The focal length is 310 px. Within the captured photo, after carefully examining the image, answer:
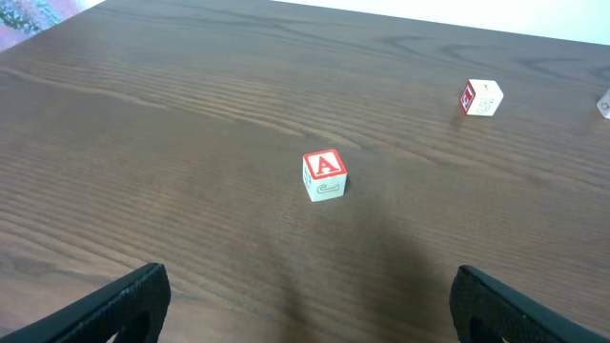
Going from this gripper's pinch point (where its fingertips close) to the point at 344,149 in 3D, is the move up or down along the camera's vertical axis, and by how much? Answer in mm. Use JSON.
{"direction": "up", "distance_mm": 57}

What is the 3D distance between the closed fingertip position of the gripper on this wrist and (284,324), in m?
0.126

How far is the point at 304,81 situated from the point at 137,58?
0.771 ft

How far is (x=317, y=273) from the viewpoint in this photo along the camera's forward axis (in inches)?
8.86

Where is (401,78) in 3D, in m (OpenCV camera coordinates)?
(0.122, -0.122, 0.402)

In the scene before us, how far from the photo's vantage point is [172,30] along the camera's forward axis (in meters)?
0.479

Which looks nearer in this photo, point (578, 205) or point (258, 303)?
point (258, 303)

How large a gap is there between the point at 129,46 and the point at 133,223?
321mm

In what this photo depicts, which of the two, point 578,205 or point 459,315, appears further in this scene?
point 578,205

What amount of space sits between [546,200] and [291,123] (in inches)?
9.95

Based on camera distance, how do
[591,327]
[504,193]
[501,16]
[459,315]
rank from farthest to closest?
1. [501,16]
2. [504,193]
3. [591,327]
4. [459,315]

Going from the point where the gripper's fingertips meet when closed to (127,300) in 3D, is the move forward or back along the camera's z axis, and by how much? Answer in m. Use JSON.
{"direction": "back", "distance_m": 0.020}

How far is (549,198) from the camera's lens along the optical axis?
10.89 inches

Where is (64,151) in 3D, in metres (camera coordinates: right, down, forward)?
(-0.240, -0.021, 0.302)

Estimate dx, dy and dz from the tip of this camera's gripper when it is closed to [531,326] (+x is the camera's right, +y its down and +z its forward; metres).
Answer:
(0.047, -0.002, -0.032)

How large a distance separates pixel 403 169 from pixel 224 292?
0.627 ft

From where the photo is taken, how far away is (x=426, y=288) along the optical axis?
22.0 cm

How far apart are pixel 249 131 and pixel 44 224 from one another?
0.191 m

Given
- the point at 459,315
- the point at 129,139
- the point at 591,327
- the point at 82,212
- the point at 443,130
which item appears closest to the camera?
the point at 459,315

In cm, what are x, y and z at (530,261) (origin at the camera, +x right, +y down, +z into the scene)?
(17.2, 6.9, 23.6)

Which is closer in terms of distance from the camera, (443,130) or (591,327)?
(591,327)

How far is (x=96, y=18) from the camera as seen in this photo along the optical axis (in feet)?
1.656

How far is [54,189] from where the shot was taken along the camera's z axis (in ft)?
0.887

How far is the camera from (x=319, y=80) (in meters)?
0.394

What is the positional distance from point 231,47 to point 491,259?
41.3 centimetres

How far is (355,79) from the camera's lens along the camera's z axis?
39.7cm

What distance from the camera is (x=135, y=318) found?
8.0cm
